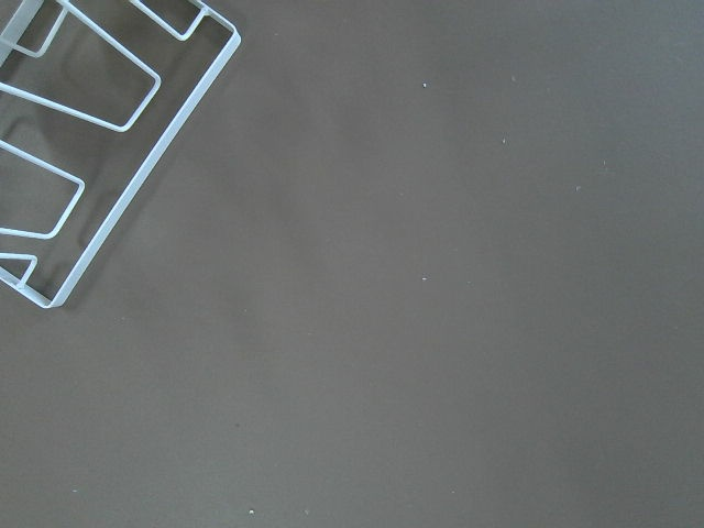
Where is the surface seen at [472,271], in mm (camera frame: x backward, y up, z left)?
(-352, -3, -82)

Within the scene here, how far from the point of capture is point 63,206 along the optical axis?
35.0cm

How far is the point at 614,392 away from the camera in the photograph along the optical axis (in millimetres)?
354

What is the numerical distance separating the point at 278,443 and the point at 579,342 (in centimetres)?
21.9

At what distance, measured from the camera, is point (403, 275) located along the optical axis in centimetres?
35.2

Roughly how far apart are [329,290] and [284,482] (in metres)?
0.14

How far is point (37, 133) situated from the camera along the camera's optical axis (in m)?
0.35

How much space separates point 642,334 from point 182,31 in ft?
1.24

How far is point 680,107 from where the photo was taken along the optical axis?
34.8cm

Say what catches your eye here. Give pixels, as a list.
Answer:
- white wire rack (142, 171)

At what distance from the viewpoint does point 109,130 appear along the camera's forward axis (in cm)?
34.9

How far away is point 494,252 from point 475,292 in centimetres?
3.0

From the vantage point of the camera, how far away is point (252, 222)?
0.35m

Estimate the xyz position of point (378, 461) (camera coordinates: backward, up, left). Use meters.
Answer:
(-0.355, -0.135, -0.018)

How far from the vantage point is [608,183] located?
35.0 cm
